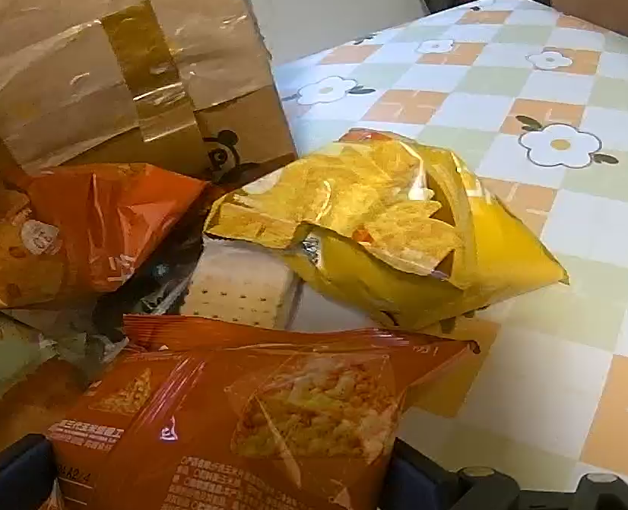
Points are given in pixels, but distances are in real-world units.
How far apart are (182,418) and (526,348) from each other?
0.595 ft

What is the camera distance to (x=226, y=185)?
0.346 m

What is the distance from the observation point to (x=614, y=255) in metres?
0.272

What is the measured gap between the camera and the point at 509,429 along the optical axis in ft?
0.718

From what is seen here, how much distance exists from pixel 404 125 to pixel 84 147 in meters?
0.231

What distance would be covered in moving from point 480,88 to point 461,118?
51mm

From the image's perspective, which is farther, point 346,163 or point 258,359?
point 346,163

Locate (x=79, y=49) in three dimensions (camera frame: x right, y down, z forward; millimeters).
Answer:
(-121, -113, 274)

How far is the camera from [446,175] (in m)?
0.218

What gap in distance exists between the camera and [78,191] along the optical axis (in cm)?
23.8

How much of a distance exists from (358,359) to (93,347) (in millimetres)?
179

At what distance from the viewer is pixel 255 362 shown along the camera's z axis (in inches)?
5.04

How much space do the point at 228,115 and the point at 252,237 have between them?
0.355ft

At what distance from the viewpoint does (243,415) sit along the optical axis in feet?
0.379

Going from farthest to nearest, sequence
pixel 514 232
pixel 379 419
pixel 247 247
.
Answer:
pixel 247 247 → pixel 514 232 → pixel 379 419

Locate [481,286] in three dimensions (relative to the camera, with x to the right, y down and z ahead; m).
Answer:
(0.063, 0.011, 0.208)

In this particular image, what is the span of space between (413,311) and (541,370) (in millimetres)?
72

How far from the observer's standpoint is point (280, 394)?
12.0 centimetres

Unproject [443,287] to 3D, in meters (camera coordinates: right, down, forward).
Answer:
(0.046, 0.011, 0.197)

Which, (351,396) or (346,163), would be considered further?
(346,163)

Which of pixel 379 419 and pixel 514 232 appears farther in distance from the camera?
pixel 514 232

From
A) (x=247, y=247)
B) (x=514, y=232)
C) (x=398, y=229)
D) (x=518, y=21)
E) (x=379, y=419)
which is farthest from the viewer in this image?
(x=518, y=21)

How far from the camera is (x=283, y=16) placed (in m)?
1.712
